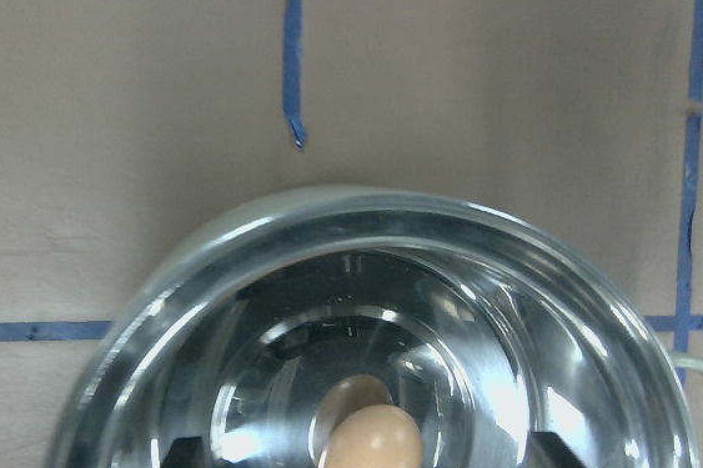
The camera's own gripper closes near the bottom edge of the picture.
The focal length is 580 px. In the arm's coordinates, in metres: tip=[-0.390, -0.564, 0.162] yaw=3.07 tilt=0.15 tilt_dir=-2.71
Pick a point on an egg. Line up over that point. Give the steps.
Egg: pixel (370, 463)
Where the gripper would land: (311, 354)
Offset right in the picture ≈ 0.022 m
Offset up in the picture ≈ -0.045 m
Picture right, in the arm's axes = (cos(yaw), sin(yaw)) = (cos(3.07), sin(3.07)) = (-0.997, 0.072)
Picture up, in the arm's axes = (-sin(yaw), cos(yaw)) = (-0.072, -0.997)
Move = offset right × picture right + offset up × picture up = 0.022 × (-0.997, 0.072) + (-0.045) × (-0.072, -0.997) = (-0.019, 0.046) m
Target = tip + move = (-0.390, -0.564) + (-0.019, 0.046) = (-0.409, -0.518) m
Length of the move = √((-0.019)² + 0.046²) = 0.050 m
Lined up to begin with (within 0.02 m)? 0.050 ≥ 0.02, so no
